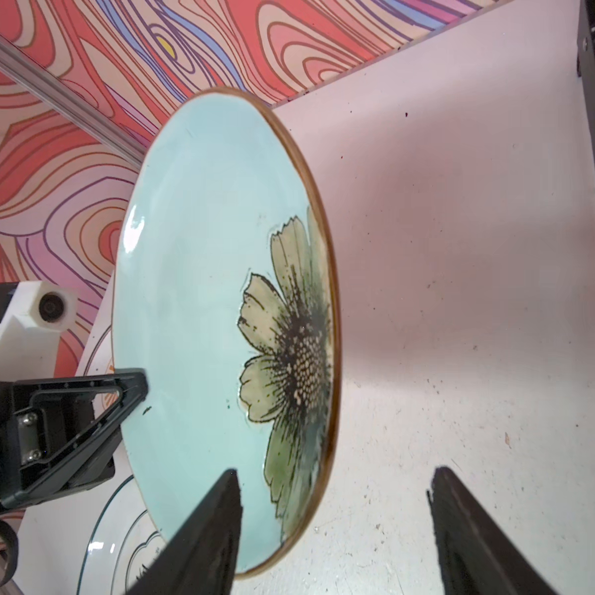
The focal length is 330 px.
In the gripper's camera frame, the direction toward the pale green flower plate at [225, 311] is up.
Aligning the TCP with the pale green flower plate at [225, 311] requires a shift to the left.
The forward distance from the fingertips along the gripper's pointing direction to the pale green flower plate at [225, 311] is 0.077 m.
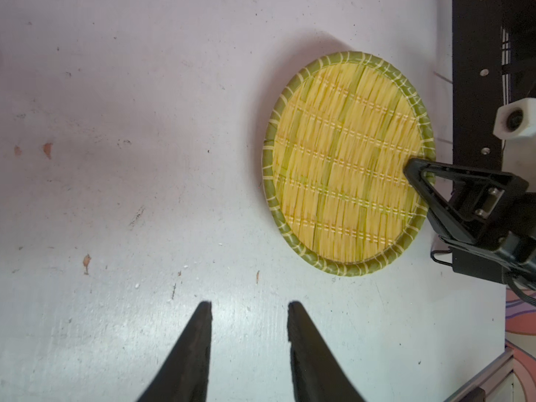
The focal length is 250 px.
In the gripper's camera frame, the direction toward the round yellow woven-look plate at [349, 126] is up.
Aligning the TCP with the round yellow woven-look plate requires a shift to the right.
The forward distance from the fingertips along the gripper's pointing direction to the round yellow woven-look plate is 0.158 m.
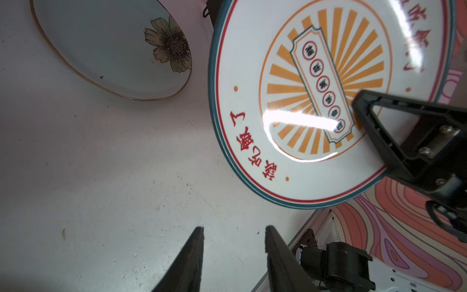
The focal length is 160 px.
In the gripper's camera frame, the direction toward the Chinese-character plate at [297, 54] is up.
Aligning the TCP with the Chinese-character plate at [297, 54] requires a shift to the right.
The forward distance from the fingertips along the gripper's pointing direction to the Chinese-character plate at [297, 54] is 0.076 m.
